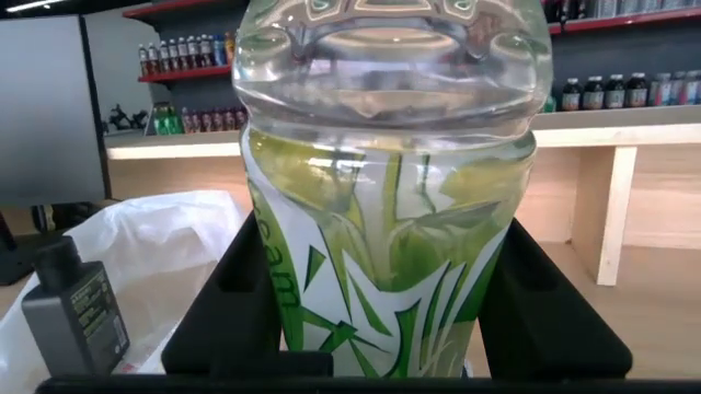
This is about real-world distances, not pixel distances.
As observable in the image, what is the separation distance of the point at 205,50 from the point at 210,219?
1863 millimetres

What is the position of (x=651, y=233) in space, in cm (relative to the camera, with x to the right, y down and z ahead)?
(37.6, 4.3, 43.9)

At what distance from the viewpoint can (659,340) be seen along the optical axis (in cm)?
30.4

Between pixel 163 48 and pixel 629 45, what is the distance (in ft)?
7.554

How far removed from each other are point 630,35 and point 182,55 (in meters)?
2.194

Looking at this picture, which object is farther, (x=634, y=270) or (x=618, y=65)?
(x=618, y=65)

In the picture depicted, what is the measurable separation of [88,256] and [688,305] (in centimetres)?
62.1

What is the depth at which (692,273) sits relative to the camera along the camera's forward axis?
38.3cm

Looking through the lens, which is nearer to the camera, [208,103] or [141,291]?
[141,291]

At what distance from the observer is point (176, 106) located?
7.222ft

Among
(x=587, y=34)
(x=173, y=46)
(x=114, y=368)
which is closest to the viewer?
(x=114, y=368)

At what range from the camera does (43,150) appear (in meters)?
0.569

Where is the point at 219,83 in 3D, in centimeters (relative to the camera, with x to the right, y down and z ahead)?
(-75.6, -68.0, 211.1)

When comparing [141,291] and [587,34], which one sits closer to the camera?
[141,291]

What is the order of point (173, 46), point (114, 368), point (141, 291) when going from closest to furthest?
point (114, 368), point (141, 291), point (173, 46)

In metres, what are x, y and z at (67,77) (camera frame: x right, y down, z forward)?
(-0.437, -0.190, 0.555)

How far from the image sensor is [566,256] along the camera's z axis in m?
0.450

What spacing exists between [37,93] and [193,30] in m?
1.721

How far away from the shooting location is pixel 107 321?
0.349 meters

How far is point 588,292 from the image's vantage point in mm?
376

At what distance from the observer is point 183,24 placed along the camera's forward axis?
2.038m

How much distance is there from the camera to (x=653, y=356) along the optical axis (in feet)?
0.953

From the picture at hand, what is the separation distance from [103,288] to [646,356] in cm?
48.9
